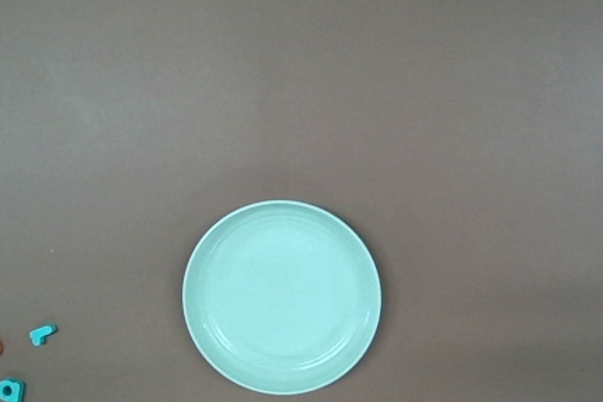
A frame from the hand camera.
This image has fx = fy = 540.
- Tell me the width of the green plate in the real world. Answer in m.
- 0.199 meters.
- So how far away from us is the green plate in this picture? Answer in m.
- 0.559 meters.
